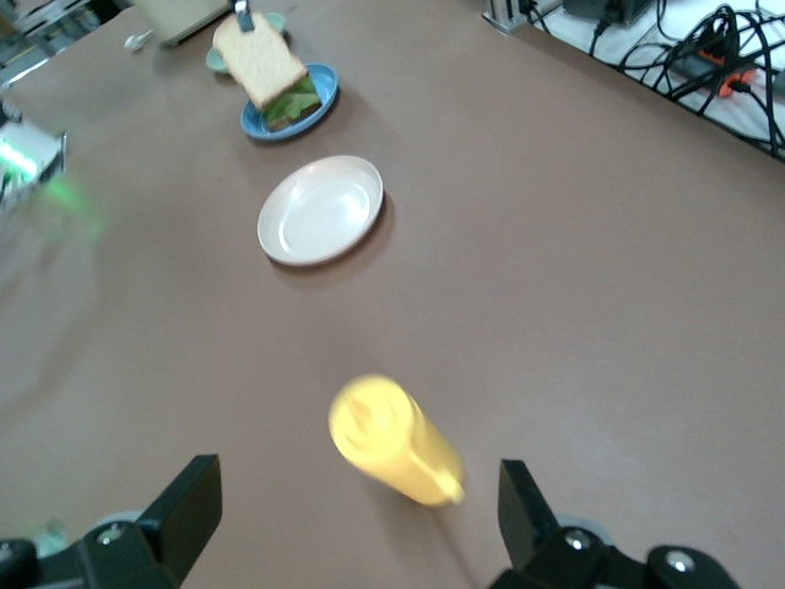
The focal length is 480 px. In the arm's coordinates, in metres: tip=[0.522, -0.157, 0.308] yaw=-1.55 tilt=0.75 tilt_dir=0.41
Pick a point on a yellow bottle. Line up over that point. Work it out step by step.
Yellow bottle: at (380, 430)
Spot straight below the gripper: (501, 544)
Error right in the image ≈ -0.048 m
Error up in the image ≈ 0.058 m
Image right, in the arm's axes = (cos(yaw), sin(yaw)) = (cos(-1.55), sin(-1.55)) = (0.021, -1.000)
Image up, in the arm's axes = (-sin(yaw), cos(yaw)) = (1.000, 0.021)
Move = error right × image right + error up × image up = -0.048 × (0.021, -1.000) + 0.058 × (1.000, 0.021) = (0.057, 0.049) m
New position = tip + move = (0.522, -0.157) + (0.057, 0.049) = (0.579, -0.108) m
Length of the move = √(0.057² + 0.049²) = 0.075 m
Already lined up (within 0.02 m)? 0.075 ≥ 0.02, so no
